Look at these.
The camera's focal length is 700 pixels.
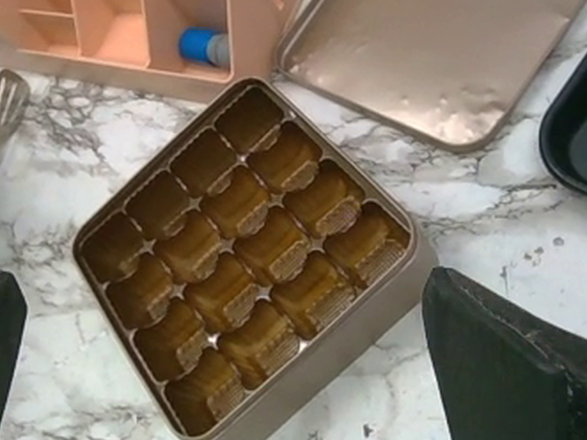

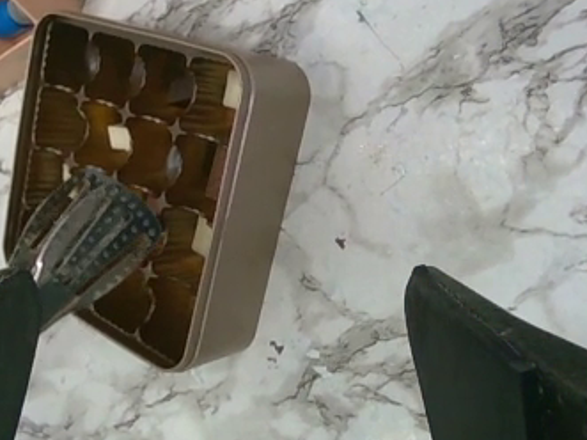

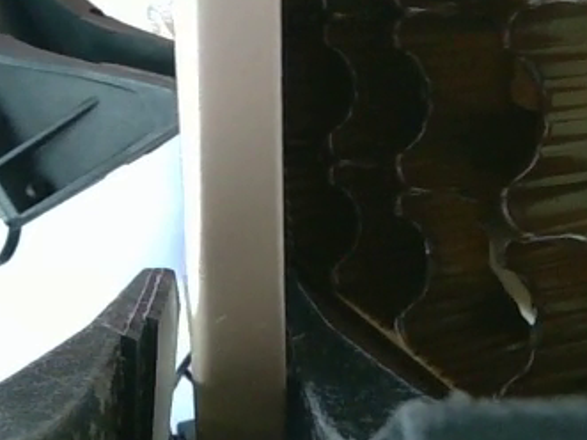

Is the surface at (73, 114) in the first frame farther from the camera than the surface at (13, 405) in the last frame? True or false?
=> true
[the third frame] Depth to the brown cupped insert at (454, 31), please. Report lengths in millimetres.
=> 166 millimeters
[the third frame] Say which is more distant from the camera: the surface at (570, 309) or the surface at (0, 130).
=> the surface at (0, 130)
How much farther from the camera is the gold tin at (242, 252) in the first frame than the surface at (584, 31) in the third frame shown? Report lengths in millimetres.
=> 312 millimeters
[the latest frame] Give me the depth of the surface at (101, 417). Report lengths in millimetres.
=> 88 millimeters
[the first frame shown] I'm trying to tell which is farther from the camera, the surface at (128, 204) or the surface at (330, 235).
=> the surface at (128, 204)
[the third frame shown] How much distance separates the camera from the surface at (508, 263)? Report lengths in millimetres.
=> 140 millimeters
